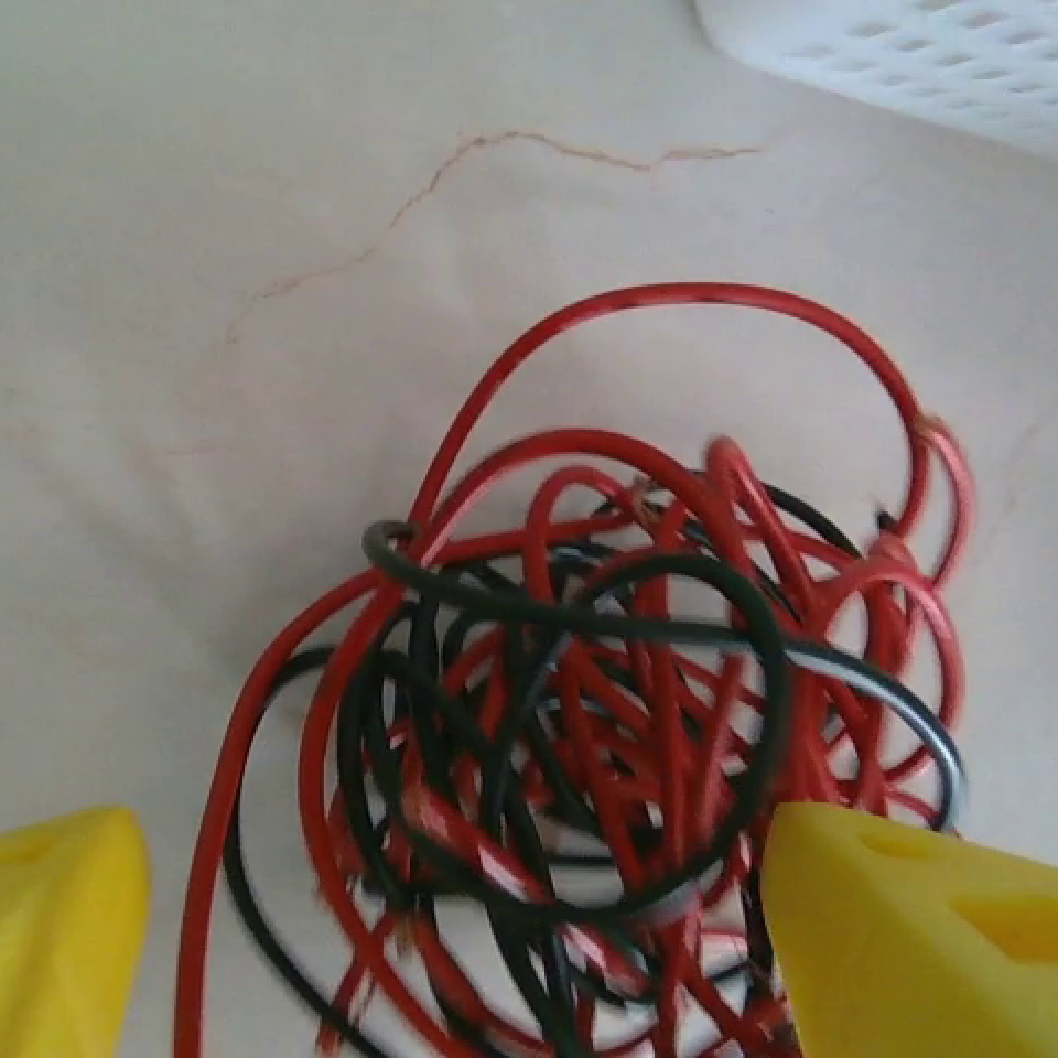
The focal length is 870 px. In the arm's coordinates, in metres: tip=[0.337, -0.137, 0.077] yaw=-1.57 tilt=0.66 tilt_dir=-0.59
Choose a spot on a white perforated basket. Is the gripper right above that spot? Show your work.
White perforated basket: at (1039, 76)
Where the gripper would land: (368, 794)
Gap right in the picture ~ 0.128 m
Gap up in the picture ~ 0.124 m
Picture right, in the arm's axes = (cos(yaw), sin(yaw)) = (cos(-1.57), sin(-1.57)) = (0.001, -1.000)
Picture up, in the arm's axes = (-sin(yaw), cos(yaw)) = (1.000, 0.001)
Move = gap right * picture right + gap up * picture up = 0.128 * (0.001, -1.000) + 0.124 * (1.000, 0.001) = (0.124, -0.128) m
Goal = tip + move = (0.337, -0.137) + (0.124, -0.128) = (0.461, -0.265) m
Length of the move = sqrt(0.124**2 + (-0.128)**2) = 0.178 m
Lined up (within 0.02 m)? 0.178 >= 0.02, so no
